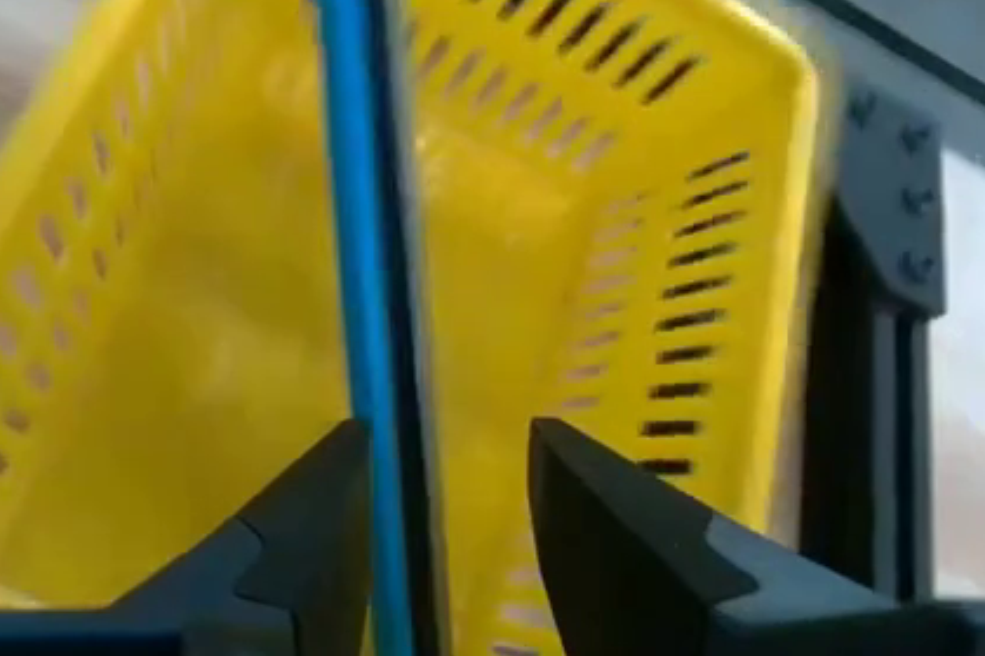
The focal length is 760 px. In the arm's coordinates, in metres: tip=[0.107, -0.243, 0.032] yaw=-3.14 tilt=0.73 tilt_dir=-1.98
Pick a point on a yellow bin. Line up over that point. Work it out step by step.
Yellow bin: at (99, 386)
Where the gripper would land: (364, 478)
Error right in the image: about -0.051 m
Error up in the image: about 0.013 m
Image right, in the arm's axes = (cos(yaw), sin(yaw)) = (cos(-3.14), sin(-3.14)) = (-1.000, -0.002)
Image up, in the arm's axes = (-sin(yaw), cos(yaw)) = (0.002, -1.000)
Move = error right * image right + error up * image up = -0.051 * (-1.000, -0.002) + 0.013 * (0.002, -1.000) = (0.051, -0.013) m
Target = tip + move = (0.107, -0.243) + (0.051, -0.013) = (0.158, -0.256) m
Length of the move = sqrt(0.051^2 + (-0.013)^2) = 0.053 m
Lined up before the move (within 0.02 m)? 0.053 >= 0.02, so no
